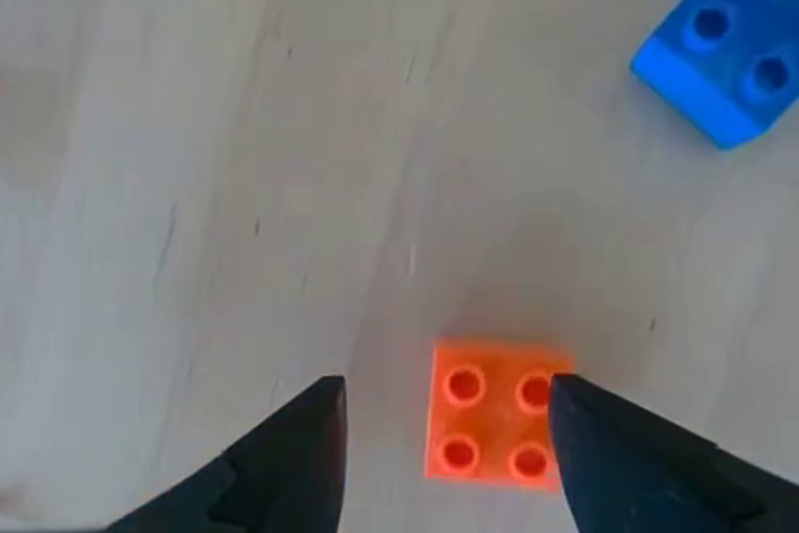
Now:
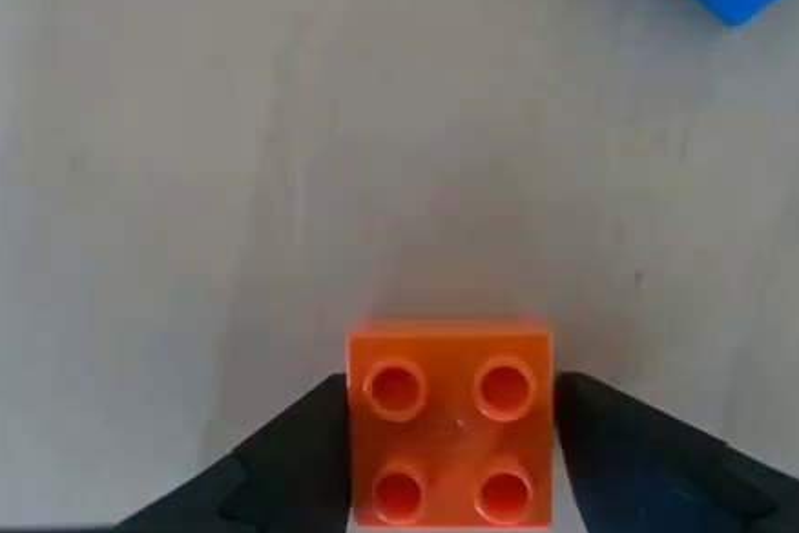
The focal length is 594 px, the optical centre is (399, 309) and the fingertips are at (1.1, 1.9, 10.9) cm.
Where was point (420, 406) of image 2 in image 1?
[480, 398]
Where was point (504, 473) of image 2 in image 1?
[532, 448]
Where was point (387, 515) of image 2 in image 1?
[449, 468]
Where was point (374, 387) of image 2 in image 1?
[450, 382]
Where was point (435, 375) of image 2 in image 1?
[492, 379]
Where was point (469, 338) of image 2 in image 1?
[519, 357]
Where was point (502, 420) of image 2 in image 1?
[534, 414]
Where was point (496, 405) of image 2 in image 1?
[531, 403]
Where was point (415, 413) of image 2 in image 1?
[475, 402]
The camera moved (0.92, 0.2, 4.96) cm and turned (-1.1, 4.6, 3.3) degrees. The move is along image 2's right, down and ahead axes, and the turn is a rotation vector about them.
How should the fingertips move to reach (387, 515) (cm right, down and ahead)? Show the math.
Match in image 1: (449, 468)
Lens distortion: small
Without the rotation = (449, 468) rotated by (1.1, -4.6, -3.3) degrees = (410, 453)
Disparity in y = 453 - 515 = -62 px
Pixels from centre = 453 - 309 = 144 px
Depth = (focal length * move down - pixels from centre * move ahead) / disparity = (594 * 0.2 - 144 * 4.96) / (-62) = (118.8 - 714.24) / (-62) = -595.44 / (-62) = 9.6 cm
Right of the camera = (x - centre x) * depth / focal length = (387 - 399) * 9.6 / 594 = -0.2 cm
Down from the camera = (y - centre y) * depth / focal length = (515 - 309) * 9.6 / 594 = 3.3 cm
Offset = (right, down, depth) - fingertips = (-0.2, 3.3, 9.6) - (1.1, 1.9, 10.9) = (-1.3, 1.4, -1.3) cm
Would closing now pinch that exact spot? yes
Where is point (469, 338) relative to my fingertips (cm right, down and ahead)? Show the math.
Match in image 1: (519, 357)
Lens distortion: small
Without the rotation = (519, 357) rotated by (1.1, -4.6, -3.3) degrees = (472, 339)
Disparity in x = 472 - 469 = 3 px, too small to triangulate
Depth by eye: about 9.2 cm
Right of the camera = (x - centre x) * depth / focal length = (469 - 399) * 9.2 / 594 = 1.1 cm
Down from the camera = (y - centre y) * depth / focal length = (338 - 309) * 9.2 / 594 = 0.4 cm
Offset = (right, down, depth) - fingertips = (1.1, 0.4, 9.2) - (1.1, 1.9, 10.9) = (0.0, -1.5, -1.7) cm
Would closing now pinch that exact spot? no
